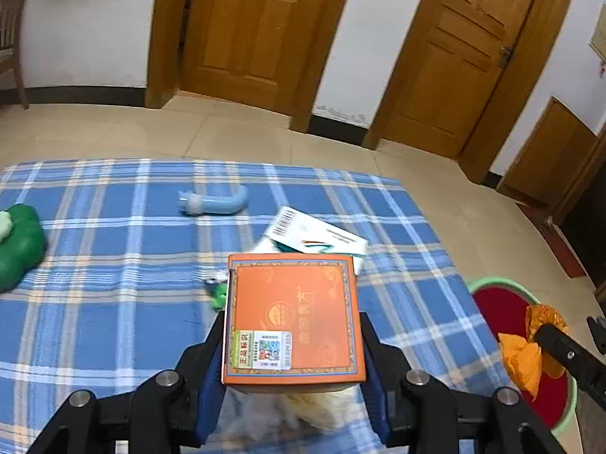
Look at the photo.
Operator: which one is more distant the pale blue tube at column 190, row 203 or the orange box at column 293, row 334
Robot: the pale blue tube
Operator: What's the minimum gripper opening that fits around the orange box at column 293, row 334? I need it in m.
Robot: 0.044 m
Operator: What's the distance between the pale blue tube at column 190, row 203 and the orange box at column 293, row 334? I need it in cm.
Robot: 21.6 cm
